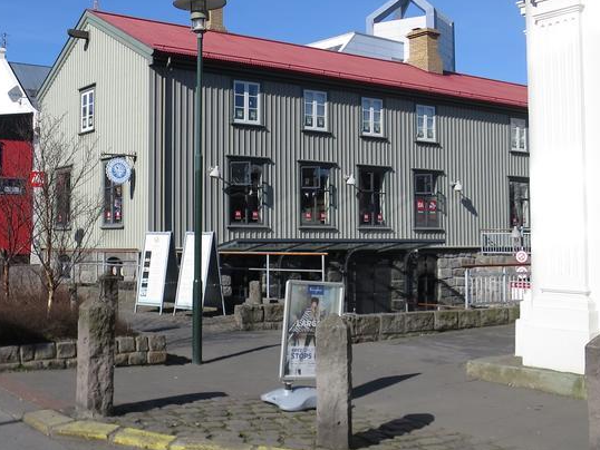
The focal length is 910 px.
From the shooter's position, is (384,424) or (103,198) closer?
(384,424)

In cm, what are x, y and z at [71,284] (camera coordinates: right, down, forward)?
(-418, 109, 1645)

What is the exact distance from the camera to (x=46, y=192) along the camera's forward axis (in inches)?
643

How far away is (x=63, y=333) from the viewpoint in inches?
499

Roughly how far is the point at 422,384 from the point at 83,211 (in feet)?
44.4

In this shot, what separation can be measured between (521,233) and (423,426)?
74.6 feet

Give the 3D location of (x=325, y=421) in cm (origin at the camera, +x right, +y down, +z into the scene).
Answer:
(20, 163, 764)

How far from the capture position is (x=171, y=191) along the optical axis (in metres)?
24.2

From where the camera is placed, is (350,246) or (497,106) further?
(497,106)

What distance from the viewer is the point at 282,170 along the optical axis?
86.4 feet

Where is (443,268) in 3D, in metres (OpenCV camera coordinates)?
(4.10, 1.25, 26.49)

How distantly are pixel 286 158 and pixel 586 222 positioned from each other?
55.6 feet

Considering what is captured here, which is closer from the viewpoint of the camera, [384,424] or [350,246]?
[384,424]

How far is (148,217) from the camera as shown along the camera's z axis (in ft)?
78.0

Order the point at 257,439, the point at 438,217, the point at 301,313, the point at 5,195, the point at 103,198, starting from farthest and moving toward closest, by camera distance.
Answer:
the point at 438,217 > the point at 103,198 > the point at 5,195 > the point at 301,313 > the point at 257,439

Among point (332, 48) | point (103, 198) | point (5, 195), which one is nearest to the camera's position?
point (5, 195)

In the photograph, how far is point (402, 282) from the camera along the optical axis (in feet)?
87.6

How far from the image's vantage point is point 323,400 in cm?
760

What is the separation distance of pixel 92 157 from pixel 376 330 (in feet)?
44.8

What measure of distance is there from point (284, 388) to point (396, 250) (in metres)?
16.8

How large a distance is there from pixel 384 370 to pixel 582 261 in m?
3.27

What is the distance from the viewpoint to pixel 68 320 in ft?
42.4

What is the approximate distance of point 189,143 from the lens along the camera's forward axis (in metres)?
24.7
